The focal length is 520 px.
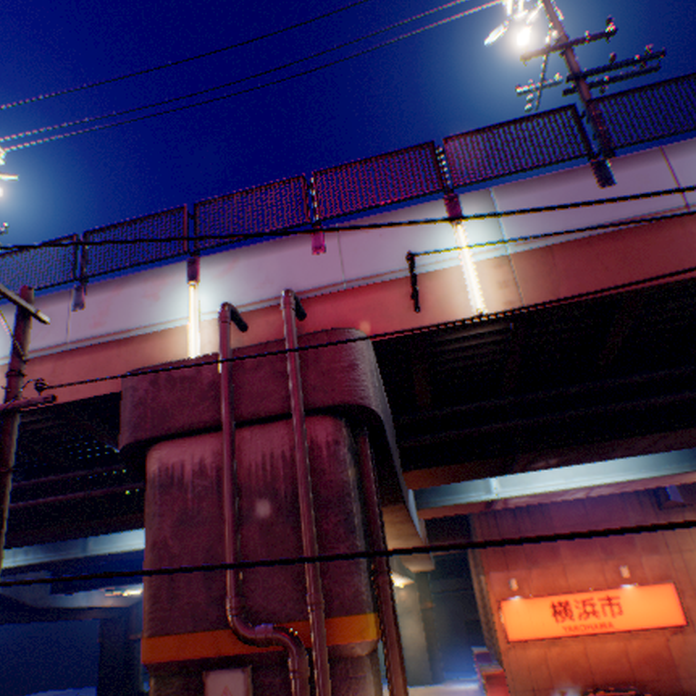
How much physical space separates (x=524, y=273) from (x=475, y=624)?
45106mm

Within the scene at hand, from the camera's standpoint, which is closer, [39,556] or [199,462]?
[199,462]

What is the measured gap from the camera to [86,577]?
11.4 feet

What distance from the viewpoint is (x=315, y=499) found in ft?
23.2

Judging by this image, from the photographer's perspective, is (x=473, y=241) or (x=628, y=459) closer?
(x=473, y=241)

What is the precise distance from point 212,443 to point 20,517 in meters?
8.27

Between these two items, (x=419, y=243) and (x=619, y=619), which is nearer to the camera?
(x=419, y=243)

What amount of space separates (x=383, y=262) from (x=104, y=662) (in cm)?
3989

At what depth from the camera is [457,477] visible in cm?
1236

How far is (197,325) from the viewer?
959 cm

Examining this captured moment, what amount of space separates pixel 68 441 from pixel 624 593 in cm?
2107

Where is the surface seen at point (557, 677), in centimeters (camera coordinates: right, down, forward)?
(826, 1302, 1951)

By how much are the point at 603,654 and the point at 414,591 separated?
1570 centimetres

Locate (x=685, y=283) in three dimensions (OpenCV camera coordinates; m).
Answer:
(5.22, -0.95, 8.50)

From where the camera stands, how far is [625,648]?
64.4ft

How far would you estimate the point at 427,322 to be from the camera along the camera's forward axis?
8.85 m

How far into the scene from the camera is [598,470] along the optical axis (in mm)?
15624

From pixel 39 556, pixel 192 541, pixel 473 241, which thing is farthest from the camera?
pixel 39 556

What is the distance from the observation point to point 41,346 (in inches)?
397

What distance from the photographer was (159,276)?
10309 mm

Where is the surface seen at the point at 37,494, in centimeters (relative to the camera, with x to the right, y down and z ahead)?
(-798, 378, 1251)

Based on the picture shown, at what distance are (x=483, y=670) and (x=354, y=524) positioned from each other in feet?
59.5

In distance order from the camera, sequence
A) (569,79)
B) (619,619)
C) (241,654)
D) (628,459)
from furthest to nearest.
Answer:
1. (619,619)
2. (628,459)
3. (569,79)
4. (241,654)
